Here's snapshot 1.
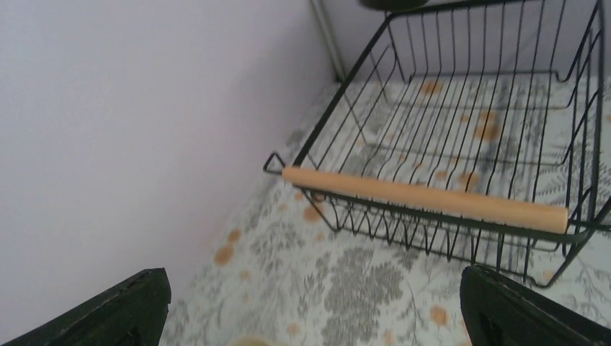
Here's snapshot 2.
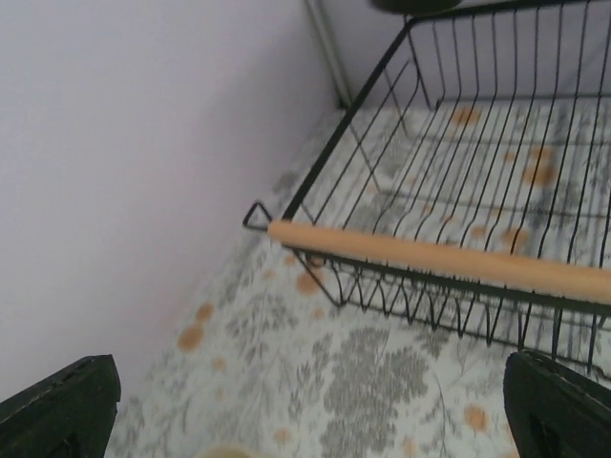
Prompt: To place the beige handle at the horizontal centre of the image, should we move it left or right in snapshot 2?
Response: Left

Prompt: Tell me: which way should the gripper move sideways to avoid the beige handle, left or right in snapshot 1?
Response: Left

